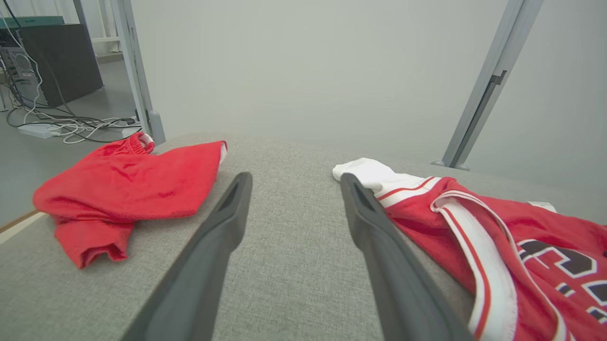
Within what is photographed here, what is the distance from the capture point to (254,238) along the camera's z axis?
0.729ft

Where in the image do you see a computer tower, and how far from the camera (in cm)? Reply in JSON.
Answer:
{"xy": [62, 62], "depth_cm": 132.1}

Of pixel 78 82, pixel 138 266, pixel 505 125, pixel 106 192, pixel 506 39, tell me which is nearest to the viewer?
pixel 138 266

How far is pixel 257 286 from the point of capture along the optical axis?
0.184 m

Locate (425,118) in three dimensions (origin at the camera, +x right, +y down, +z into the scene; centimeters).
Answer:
(32.6, -12.7, 61.8)

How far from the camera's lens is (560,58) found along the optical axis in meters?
0.487

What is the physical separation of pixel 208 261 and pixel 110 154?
14.03 inches

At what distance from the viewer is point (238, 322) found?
0.532ft

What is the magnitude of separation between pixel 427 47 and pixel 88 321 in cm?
70.4

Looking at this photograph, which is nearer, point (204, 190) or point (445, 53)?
point (204, 190)

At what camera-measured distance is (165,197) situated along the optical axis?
0.223 m

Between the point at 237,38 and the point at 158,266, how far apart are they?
0.617m

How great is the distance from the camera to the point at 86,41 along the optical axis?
1429mm

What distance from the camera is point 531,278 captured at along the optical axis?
6.11 inches

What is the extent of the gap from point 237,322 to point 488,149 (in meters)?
0.738

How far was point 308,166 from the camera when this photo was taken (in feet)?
1.149

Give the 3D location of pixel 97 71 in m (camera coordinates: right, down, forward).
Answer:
(-1.461, -0.669, 1.582)

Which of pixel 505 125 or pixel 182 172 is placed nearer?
pixel 182 172
